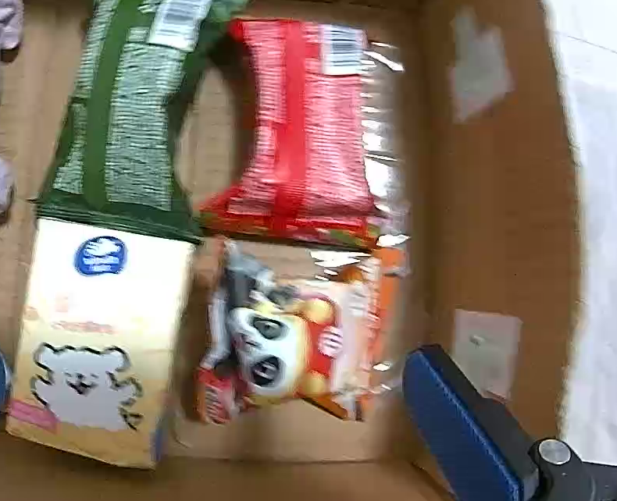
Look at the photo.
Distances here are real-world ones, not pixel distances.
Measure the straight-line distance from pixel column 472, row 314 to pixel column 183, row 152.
15.5 centimetres or so.
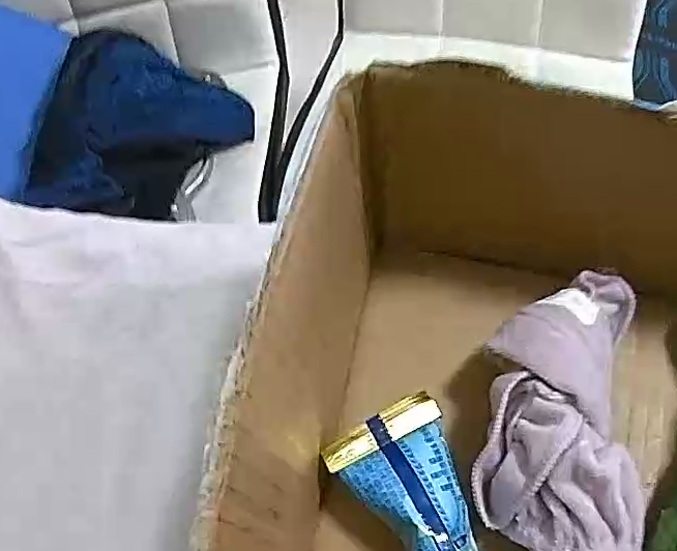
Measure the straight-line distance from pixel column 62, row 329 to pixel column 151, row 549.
14.0 centimetres or so.
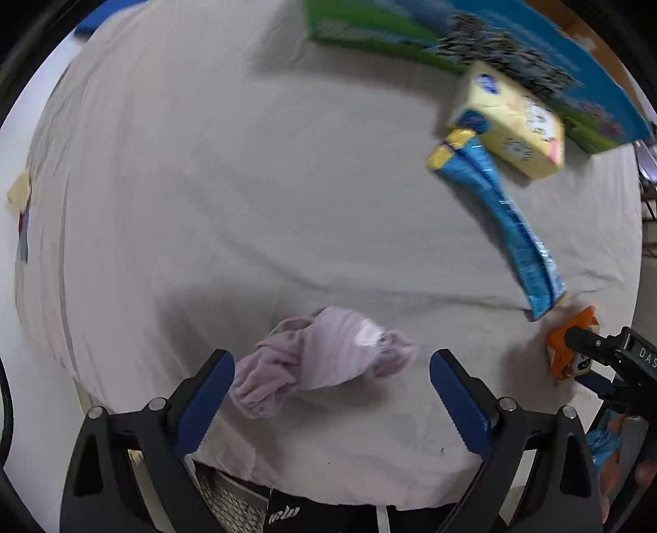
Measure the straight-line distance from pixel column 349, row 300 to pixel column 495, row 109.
19.1 centimetres or so.
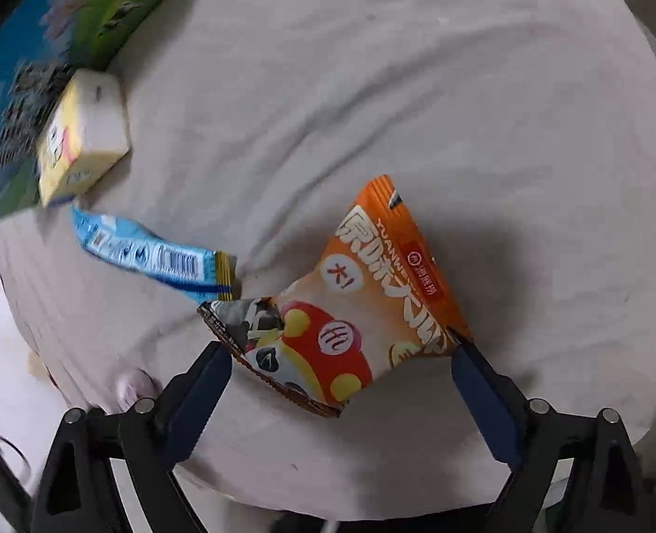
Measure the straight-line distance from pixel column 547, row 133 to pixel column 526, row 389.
10.8 centimetres or so.
